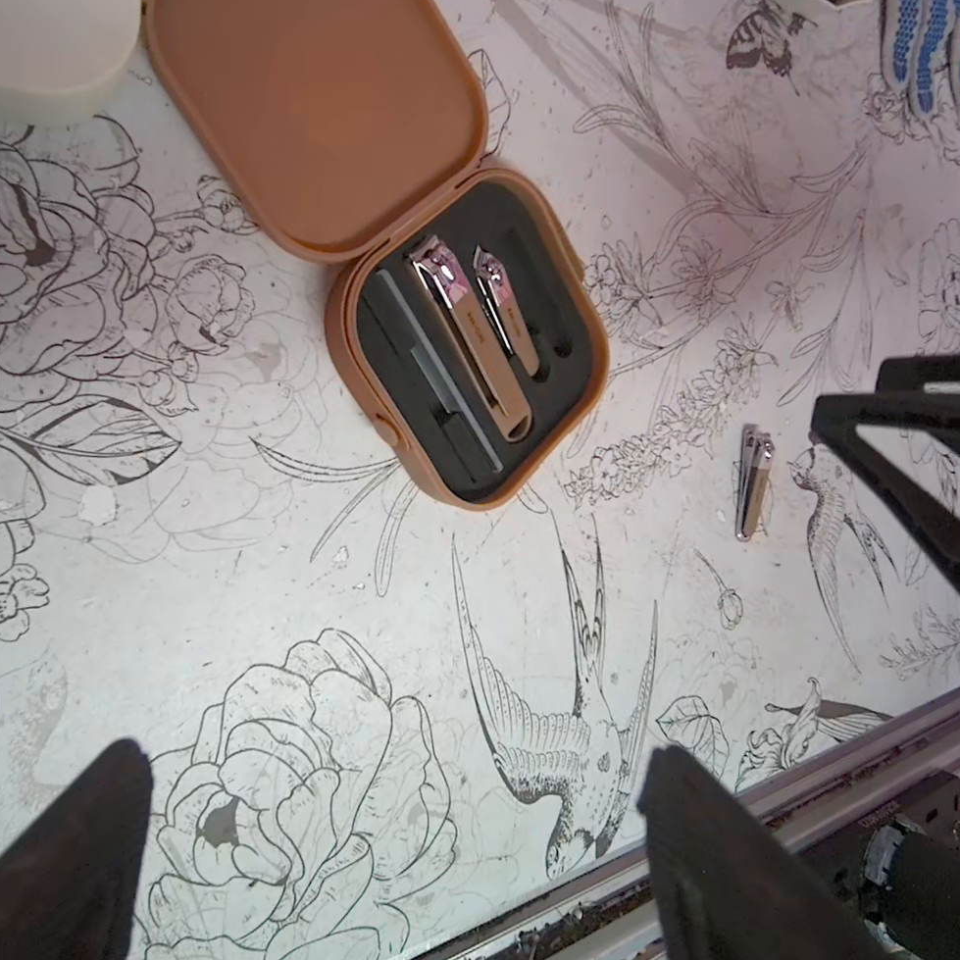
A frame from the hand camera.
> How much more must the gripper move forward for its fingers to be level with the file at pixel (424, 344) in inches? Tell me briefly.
Approx. 6.8 inches.
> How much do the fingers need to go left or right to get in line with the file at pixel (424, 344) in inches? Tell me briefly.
Best guess: 0.3 inches right.
